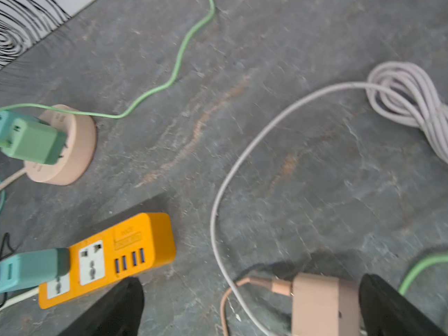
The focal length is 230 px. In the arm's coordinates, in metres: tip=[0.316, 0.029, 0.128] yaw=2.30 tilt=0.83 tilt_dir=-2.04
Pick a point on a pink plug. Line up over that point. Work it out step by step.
Pink plug: at (324, 315)
Where the gripper would land: (297, 255)
Gap right in the picture ≈ 0.021 m
Gap up in the picture ≈ -0.034 m
Picture right, in the arm's axes = (cos(yaw), sin(yaw)) = (cos(2.30), sin(2.30)) = (-0.666, 0.746)
Picture up, in the arm's axes = (-sin(yaw), cos(yaw)) = (-0.746, -0.666)
Move = gap right × picture right + gap up × picture up = 0.021 × (-0.666, 0.746) + (-0.034) × (-0.746, -0.666) = (0.011, 0.038) m
Goal = tip + move = (0.316, 0.029) + (0.011, 0.038) = (0.327, 0.067) m
Distance to move = √(0.011² + 0.038²) = 0.040 m
Lined up before the move (within 0.02 m)? 0.040 ≥ 0.02, so no
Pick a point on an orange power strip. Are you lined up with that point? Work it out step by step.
Orange power strip: at (125, 254)
Where the gripper would land: (297, 255)
Gap right in the picture ≈ -0.160 m
Gap up in the picture ≈ -0.001 m
Picture right, in the arm's axes = (cos(yaw), sin(yaw)) = (cos(2.30), sin(2.30)) = (-0.666, 0.746)
Picture up, in the arm's axes = (-sin(yaw), cos(yaw)) = (-0.746, -0.666)
Move = gap right × picture right + gap up × picture up = -0.160 × (-0.666, 0.746) + (-0.001) × (-0.746, -0.666) = (0.107, -0.119) m
Goal = tip + move = (0.316, 0.029) + (0.107, -0.119) = (0.423, -0.090) m
Distance to move = √(0.107² + (-0.119)²) = 0.160 m
Lined up (within 0.02 m)? 0.160 ≥ 0.02, so no
